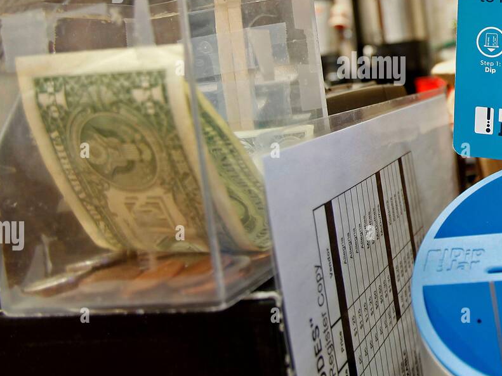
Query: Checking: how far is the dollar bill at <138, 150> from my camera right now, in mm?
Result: around 412 mm
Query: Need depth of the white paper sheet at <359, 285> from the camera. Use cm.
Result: around 46 cm
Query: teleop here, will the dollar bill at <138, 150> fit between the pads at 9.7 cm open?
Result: yes
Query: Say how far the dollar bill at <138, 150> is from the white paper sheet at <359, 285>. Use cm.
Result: around 11 cm
